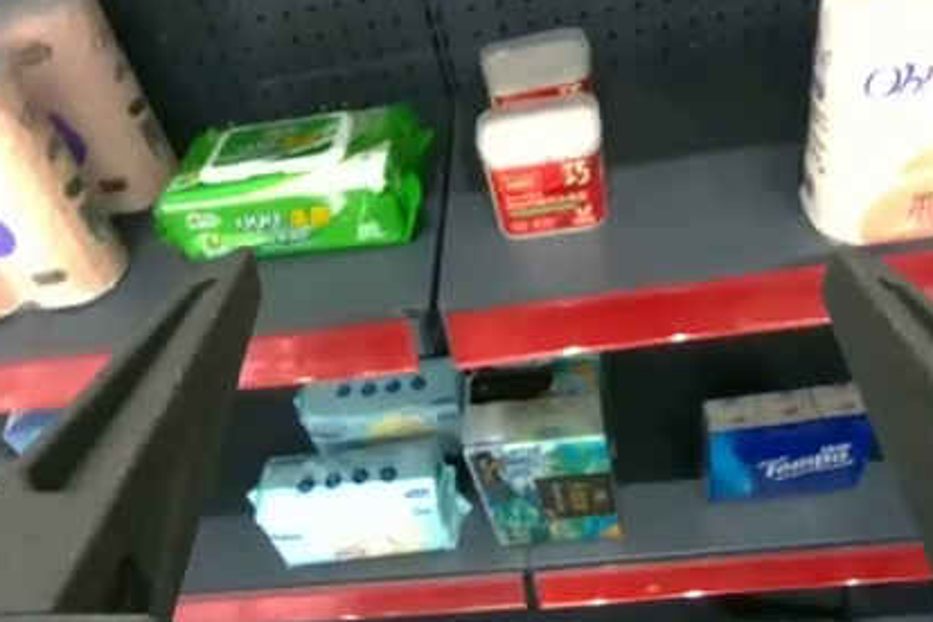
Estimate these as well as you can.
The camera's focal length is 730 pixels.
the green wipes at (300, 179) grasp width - 11 centimeters
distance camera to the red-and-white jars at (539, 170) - 49 centimeters
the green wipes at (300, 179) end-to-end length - 20 centimeters
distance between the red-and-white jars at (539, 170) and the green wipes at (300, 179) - 18 centimeters
